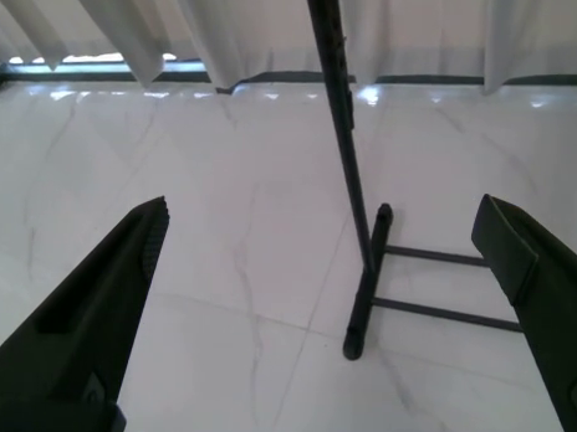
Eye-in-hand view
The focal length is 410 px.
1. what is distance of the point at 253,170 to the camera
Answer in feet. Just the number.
4.2
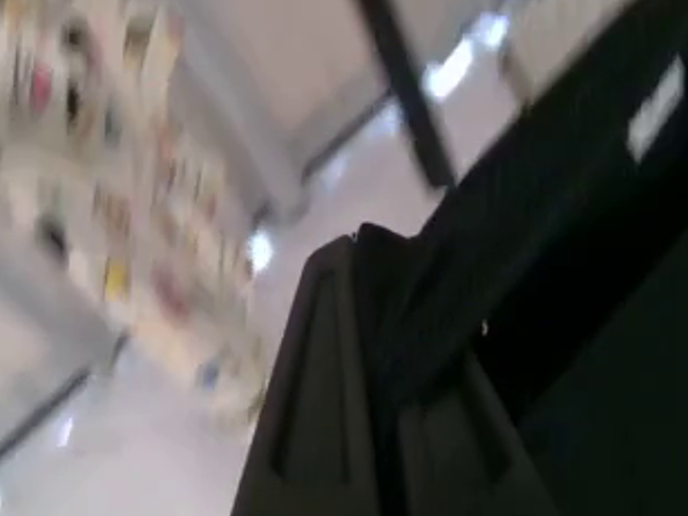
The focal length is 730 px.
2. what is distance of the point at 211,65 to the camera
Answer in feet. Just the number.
4.4
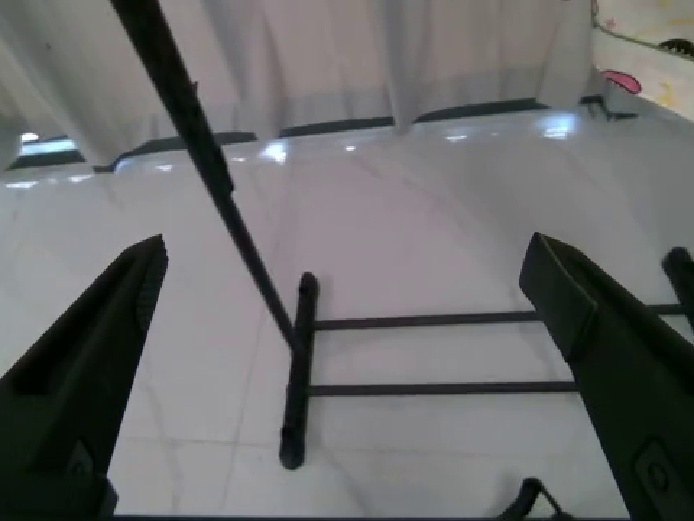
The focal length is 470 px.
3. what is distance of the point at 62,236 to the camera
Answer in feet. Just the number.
4.2
